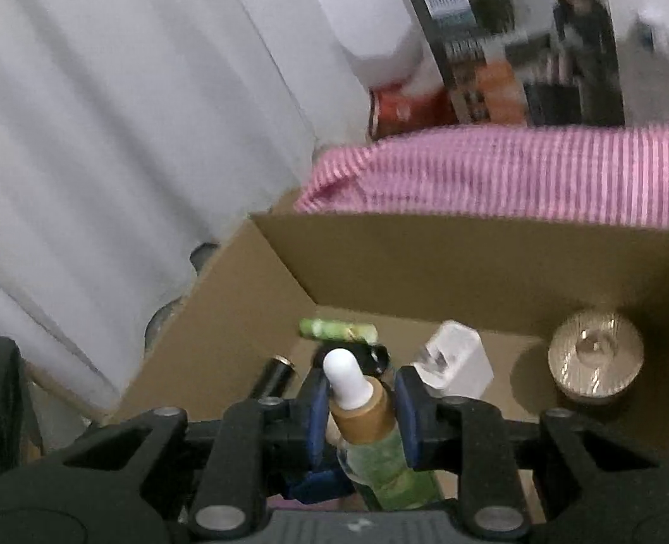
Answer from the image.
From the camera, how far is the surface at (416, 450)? 9.3 centimetres
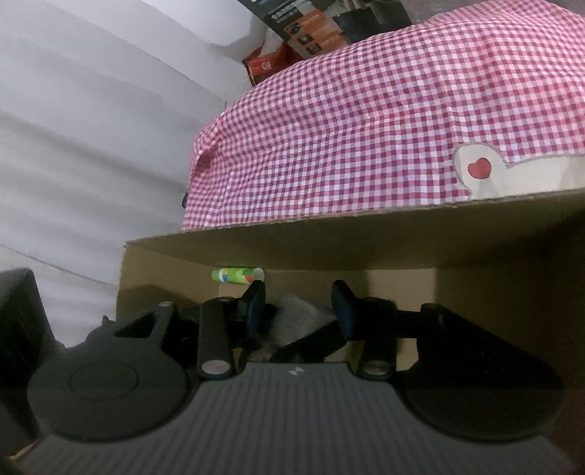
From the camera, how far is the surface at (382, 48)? 21.2 centimetres
